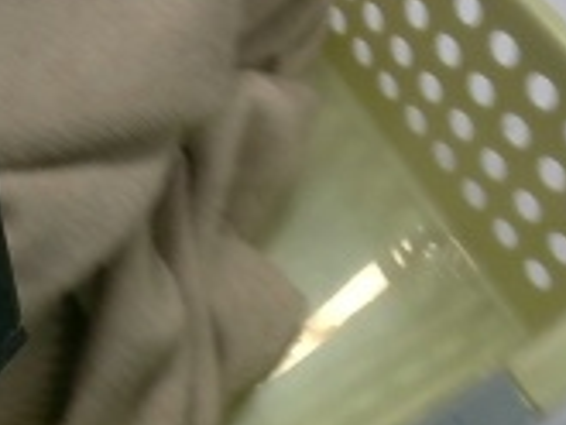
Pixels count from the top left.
How far does the camera sit from the surface at x=451, y=162 (inches)?
Answer:
8.8 inches
Which is the more distant of the surface at x=276, y=121 and the surface at x=36, y=262?
Answer:
the surface at x=276, y=121
please estimate depth for the surface at x=193, y=166
[inches]
Answer:
7.0 inches
